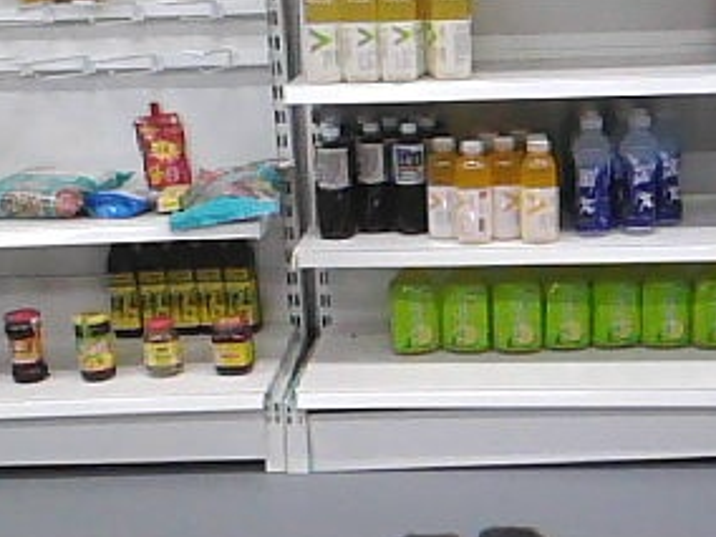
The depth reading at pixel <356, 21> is 2.15 metres.
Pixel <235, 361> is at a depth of 2.38 metres.
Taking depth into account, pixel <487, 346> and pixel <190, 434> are 0.59 metres apart.
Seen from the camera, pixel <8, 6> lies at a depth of 2.54 metres.
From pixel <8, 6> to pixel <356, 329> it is 0.93 metres.
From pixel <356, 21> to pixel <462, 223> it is 0.40 metres.
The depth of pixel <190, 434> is 2.33 metres.
